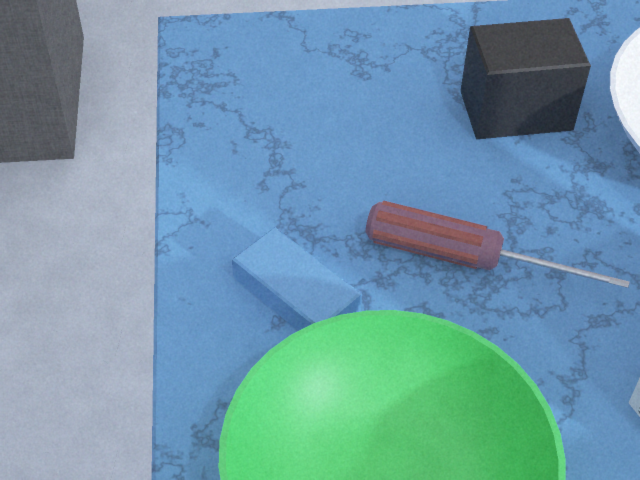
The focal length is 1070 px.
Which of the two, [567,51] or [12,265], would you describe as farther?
[12,265]

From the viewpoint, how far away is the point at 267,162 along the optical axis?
24.11 inches

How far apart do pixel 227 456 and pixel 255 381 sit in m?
0.039

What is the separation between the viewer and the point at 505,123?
61.7cm

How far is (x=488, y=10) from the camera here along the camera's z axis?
2.304 ft

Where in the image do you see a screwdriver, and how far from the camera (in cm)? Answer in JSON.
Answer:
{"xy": [451, 240], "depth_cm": 55.2}

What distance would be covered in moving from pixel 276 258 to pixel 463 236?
0.317 ft

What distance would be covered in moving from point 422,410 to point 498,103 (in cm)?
19.5

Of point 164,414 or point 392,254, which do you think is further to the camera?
point 392,254

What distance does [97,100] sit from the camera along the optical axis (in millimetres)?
2021

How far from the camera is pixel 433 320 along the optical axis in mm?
492

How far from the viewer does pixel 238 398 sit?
0.464 meters

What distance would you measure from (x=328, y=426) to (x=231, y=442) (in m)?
0.059

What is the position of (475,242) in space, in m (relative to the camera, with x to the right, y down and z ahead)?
(0.080, 0.001, 0.549)

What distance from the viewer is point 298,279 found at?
53.6 centimetres

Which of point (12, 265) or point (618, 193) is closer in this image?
point (618, 193)

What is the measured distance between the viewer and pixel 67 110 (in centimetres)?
187.8

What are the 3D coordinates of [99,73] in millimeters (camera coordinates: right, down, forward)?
(-426, -321, 2069)
